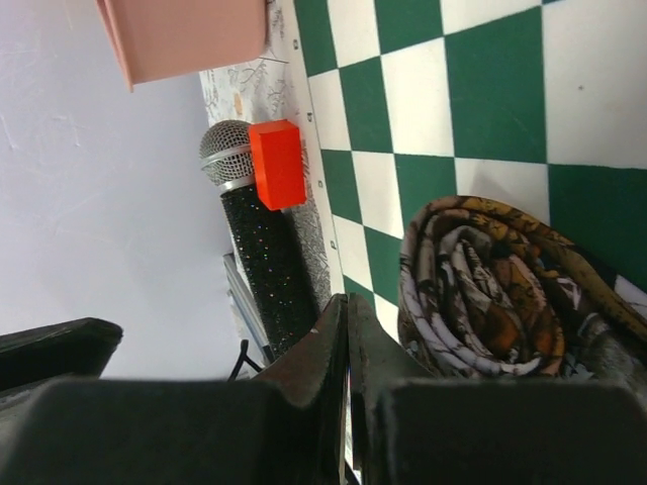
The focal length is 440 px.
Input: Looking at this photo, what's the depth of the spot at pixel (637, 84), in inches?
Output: Roughly 3.3 in from the viewpoint.
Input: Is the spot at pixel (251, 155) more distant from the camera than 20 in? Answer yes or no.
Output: no
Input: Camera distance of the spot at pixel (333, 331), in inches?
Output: 4.1 in.
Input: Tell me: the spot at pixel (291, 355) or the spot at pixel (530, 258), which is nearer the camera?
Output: That's the spot at pixel (291, 355).
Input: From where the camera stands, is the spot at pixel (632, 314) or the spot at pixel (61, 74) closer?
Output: The spot at pixel (632, 314) is closer to the camera.
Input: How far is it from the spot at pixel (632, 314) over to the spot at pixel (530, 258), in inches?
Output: Roughly 1.1 in in a straight line.
